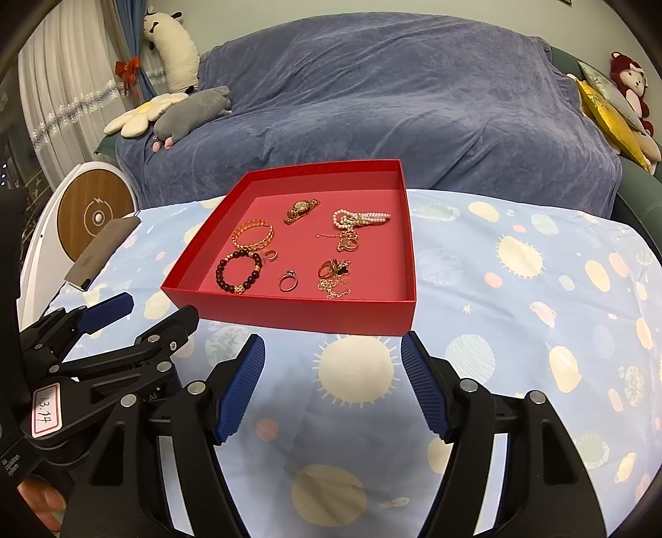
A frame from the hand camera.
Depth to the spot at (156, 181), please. About 906 millimeters from the camera.
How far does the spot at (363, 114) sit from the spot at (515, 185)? My estimate is 533 millimeters.
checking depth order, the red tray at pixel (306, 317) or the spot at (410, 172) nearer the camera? The red tray at pixel (306, 317), I think.
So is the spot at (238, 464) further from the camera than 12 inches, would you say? no
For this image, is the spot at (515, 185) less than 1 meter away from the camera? yes
